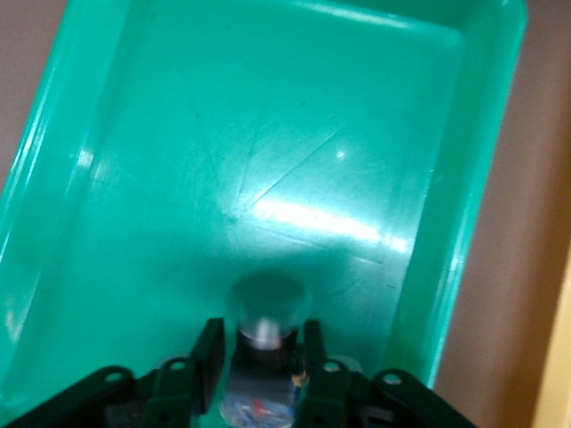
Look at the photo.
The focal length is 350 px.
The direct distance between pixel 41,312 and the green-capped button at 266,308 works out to 154 mm.
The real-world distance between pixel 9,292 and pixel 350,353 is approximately 201 mm.
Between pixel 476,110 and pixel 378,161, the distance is 58 mm.
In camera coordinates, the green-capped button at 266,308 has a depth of 154 mm.
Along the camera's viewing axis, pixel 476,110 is 186 mm out.
